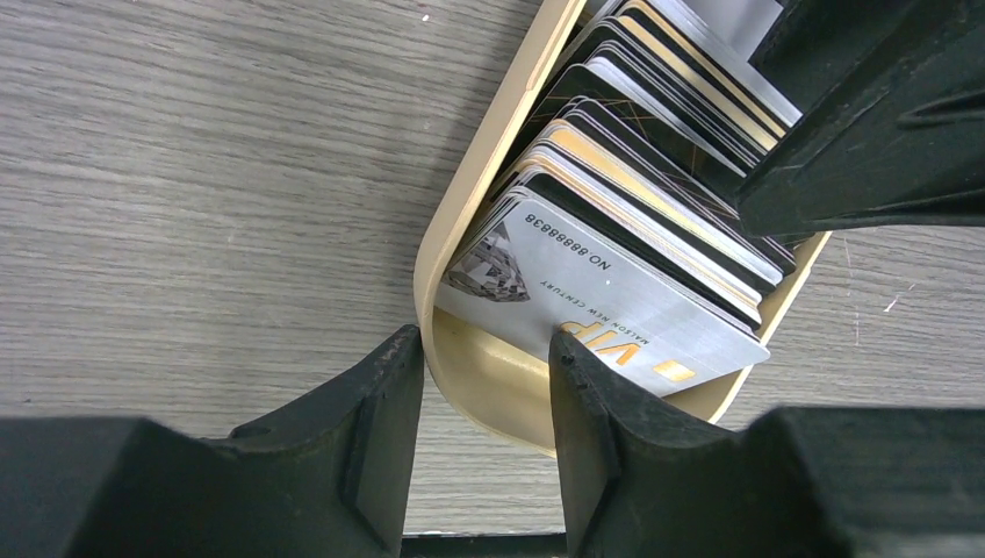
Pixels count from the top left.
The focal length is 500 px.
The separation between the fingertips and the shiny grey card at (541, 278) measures 3cm.
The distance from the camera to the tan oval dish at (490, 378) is 15cm.
